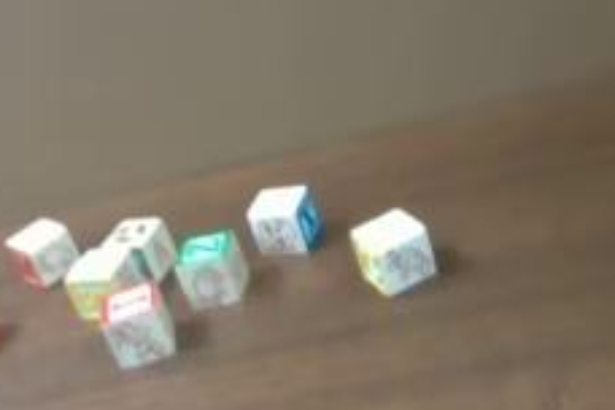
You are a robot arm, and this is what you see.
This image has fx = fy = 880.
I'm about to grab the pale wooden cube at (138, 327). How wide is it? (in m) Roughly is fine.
Roughly 0.03 m.
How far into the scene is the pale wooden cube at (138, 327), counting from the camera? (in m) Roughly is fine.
Roughly 0.45 m.
